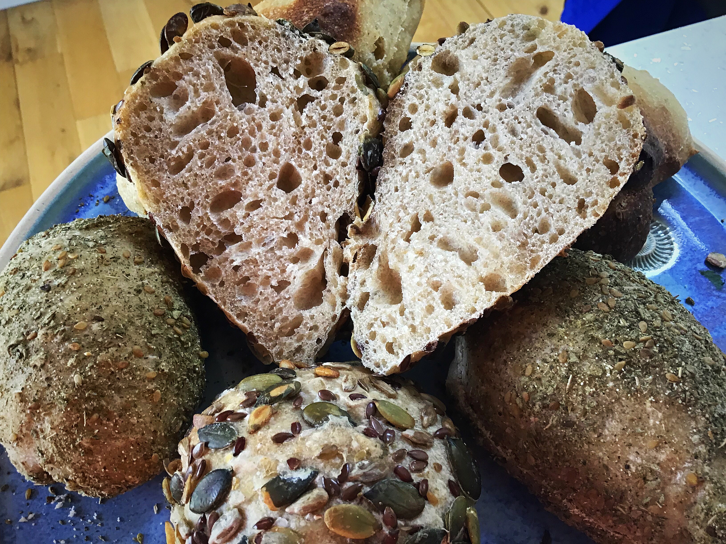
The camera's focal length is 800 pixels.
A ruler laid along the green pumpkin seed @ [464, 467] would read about 0.015 m.
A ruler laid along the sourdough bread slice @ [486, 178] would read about 0.092 m.
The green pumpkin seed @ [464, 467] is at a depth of 0.175 m.
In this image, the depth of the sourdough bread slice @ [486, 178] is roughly 0.187 m.
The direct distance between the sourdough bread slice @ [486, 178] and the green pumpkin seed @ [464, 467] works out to 0.066 m.
